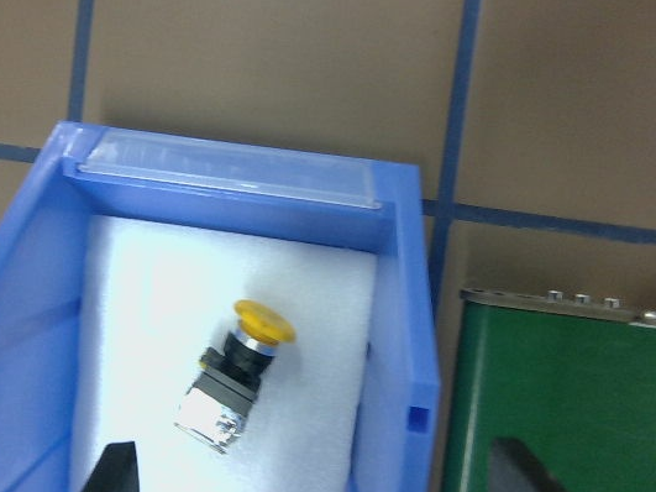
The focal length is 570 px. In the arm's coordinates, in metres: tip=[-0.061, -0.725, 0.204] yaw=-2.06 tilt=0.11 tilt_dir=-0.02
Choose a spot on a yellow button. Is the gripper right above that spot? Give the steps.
Yellow button: at (262, 323)
Where the gripper would land: (303, 341)
Gap right in the image ~ -0.022 m
Gap up in the image ~ 0.016 m
Image right, in the arm's axes = (cos(yaw), sin(yaw)) = (cos(-2.06), sin(-2.06)) = (-0.470, -0.883)
Image up, in the arm's axes = (-sin(yaw), cos(yaw)) = (0.883, -0.470)
Move = gap right * image right + gap up * image up = -0.022 * (-0.470, -0.883) + 0.016 * (0.883, -0.470) = (0.024, 0.012) m
New position = tip + move = (-0.061, -0.725) + (0.024, 0.012) = (-0.037, -0.713) m
Distance to move = sqrt(0.024**2 + 0.012**2) = 0.027 m
Lined up (within 0.02 m)? 0.027 >= 0.02, so no
